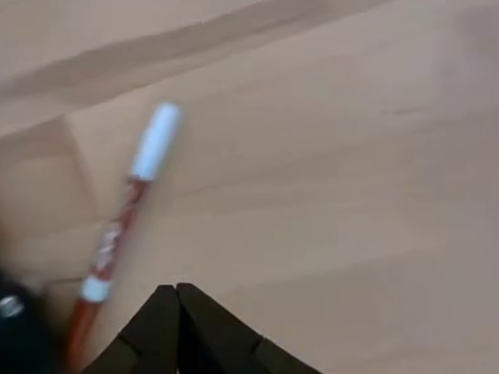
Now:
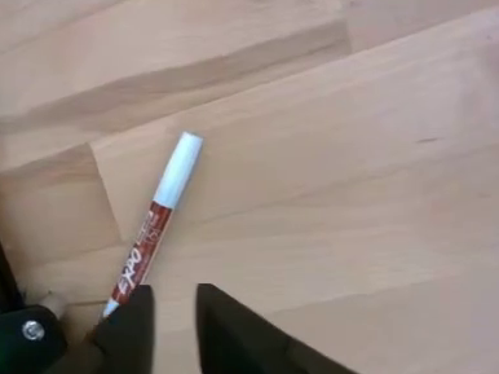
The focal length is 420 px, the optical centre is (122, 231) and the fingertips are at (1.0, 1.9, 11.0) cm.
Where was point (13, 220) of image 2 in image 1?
out of view
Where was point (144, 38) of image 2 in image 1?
[121, 4]
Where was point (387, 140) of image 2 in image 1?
[367, 110]
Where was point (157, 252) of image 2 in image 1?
[136, 226]
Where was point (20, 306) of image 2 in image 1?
out of view
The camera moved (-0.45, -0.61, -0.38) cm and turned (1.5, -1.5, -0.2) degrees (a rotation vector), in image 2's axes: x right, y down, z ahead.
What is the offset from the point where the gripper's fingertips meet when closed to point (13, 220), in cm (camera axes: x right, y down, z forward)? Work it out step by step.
Same point in image 1: out of view, so can't triangulate
Depth by eye ≈ 19.5 cm
Right of the camera = (x - centre x) · depth / focal length = (13 - 122) · 19.5 / 420 = -5.1 cm
Down from the camera = (y - centre y) · depth / focal length = (220 - 231) · 19.5 / 420 = -0.5 cm
From the fingertips = (right, down, depth) - fingertips = (-5.1, -0.5, 19.5) - (1.0, 1.9, 11.0) = (-6.1, -2.4, 8.5) cm
Would the fingertips close on that exact spot? no
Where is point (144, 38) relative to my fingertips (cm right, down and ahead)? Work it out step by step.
Same point in image 1: (121, 4)
Lens distortion: small
Corrected for the turn = (121, 4) rotated by (-1.5, 1.5, 0.2) degrees = (133, 18)
Shift in y = 18 - 38 = -20 px
Pixels from centre = 18 - 231 = -213 px
Depth = (focal length · move down - pixels from centre · move ahead) / shift = (420 · (-0.61) - (-213) · (-0.38)) / (-20) = (-256.2 - 80.94) / (-20) = -337.14 / (-20) = 16.9 cm
Right of the camera = (x - centre x) · depth / focal length = (144 - 122) · 16.9 / 420 = 0.9 cm
Down from the camera = (y - centre y) · depth / focal length = (38 - 231) · 16.9 / 420 = -7.8 cm
From the fingertips = (right, down, depth) - fingertips = (0.9, -7.8, 16.9) - (1.0, 1.9, 11.0) = (-0.1, -9.7, 5.9) cm
Would the fingertips close on that exact spot? no
